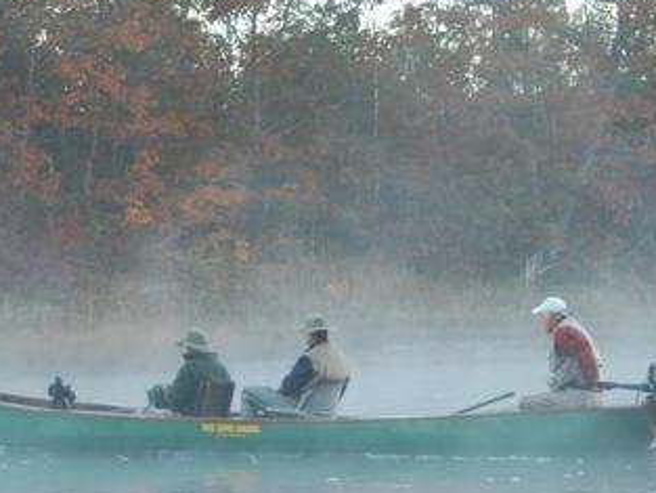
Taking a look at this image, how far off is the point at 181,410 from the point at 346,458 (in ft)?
5.96

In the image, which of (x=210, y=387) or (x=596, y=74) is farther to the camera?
(x=596, y=74)

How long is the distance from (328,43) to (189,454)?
2292 cm

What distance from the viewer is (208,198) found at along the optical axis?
41.8m

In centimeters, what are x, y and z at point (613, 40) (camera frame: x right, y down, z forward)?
(600, -432, 4635)

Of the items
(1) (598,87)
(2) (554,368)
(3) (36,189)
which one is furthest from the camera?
(1) (598,87)

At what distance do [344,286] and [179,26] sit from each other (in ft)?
19.9

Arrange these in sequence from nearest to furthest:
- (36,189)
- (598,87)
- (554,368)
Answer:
(554,368), (36,189), (598,87)

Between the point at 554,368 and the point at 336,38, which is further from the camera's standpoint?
the point at 336,38

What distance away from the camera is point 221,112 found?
44098 millimetres

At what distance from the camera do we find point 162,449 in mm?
22499

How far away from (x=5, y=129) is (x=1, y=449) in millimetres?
15420

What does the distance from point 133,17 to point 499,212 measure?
8908 millimetres

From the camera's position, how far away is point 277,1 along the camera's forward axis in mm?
43860

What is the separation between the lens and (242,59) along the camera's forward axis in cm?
4426

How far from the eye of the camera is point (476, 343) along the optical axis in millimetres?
40118

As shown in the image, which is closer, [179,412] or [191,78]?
[179,412]

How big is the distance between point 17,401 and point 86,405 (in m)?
0.84

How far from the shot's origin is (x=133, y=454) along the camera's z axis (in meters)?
22.8

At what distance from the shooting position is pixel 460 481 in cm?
2031

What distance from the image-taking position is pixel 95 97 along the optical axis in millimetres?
40129

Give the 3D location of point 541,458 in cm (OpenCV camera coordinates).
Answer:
(208, 206, 2147)

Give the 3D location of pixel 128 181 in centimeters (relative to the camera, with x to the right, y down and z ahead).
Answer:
(-368, -120, 4092)
